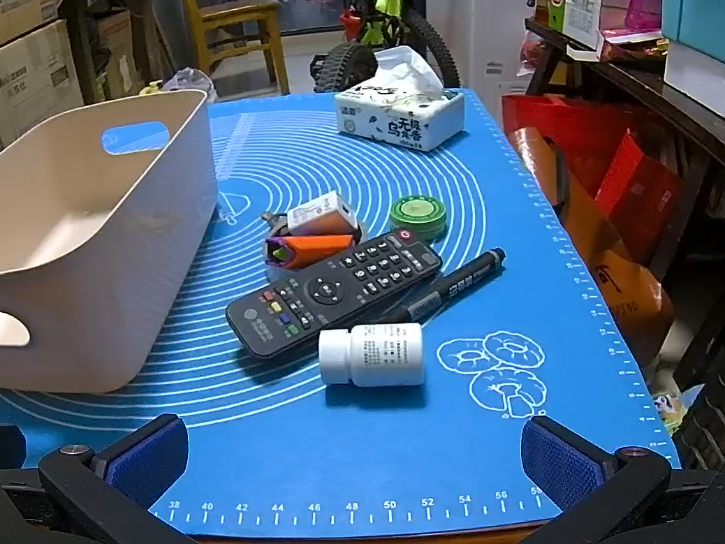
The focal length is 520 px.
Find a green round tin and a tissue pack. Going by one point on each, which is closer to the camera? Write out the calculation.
Green round tin: pixel (418, 216), depth: about 43.2 cm
Tissue pack: pixel (399, 117), depth: about 56.2 cm
Depths: 43.2 < 56.2
Closer to the camera: green round tin
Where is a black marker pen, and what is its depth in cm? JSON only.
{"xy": [452, 285], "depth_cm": 37.0}
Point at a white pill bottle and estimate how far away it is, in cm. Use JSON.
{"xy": [371, 355], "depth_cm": 29.6}
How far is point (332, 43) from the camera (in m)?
2.839
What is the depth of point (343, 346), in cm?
30.2
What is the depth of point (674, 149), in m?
0.885
